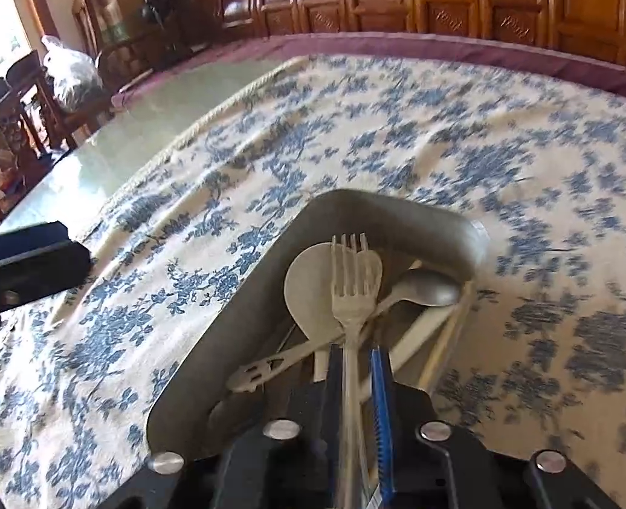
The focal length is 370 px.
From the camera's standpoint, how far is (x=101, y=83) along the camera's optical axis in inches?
55.55

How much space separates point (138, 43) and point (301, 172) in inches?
63.67

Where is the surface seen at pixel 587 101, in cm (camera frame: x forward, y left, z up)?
(38.6, -37.8, 22.4)

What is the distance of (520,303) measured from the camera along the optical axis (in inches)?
8.72

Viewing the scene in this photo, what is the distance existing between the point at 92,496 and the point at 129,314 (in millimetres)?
161

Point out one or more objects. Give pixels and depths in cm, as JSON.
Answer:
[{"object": "pale fork", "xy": [353, 283], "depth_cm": 23.5}, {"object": "tray", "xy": [214, 343], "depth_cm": 20.2}, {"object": "big spoon", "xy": [310, 289], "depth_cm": 23.0}]

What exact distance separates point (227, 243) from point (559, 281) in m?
0.276

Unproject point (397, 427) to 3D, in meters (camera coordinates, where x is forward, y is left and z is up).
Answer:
(0.080, -0.019, -0.041)

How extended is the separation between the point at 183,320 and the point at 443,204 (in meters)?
0.233

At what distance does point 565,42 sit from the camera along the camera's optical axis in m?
0.793

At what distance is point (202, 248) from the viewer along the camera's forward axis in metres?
0.336

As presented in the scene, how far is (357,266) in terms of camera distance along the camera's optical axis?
0.238 meters

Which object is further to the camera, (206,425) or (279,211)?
(279,211)

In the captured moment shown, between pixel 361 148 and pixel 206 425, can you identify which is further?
pixel 361 148

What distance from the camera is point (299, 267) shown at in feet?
0.766

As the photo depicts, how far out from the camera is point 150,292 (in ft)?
1.023

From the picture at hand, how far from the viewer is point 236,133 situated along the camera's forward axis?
48.7cm

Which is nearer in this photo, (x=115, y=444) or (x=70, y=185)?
(x=115, y=444)
